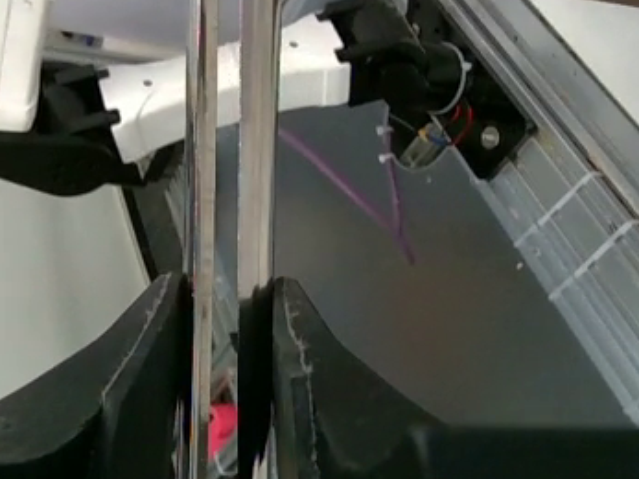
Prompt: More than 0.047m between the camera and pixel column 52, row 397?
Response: Yes.

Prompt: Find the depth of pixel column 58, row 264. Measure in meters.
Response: 2.652m.

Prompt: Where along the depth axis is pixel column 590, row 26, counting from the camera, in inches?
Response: 22.5in.

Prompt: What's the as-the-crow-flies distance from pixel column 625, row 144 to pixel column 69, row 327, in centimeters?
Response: 230.7cm.

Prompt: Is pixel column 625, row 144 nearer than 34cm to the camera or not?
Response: No.

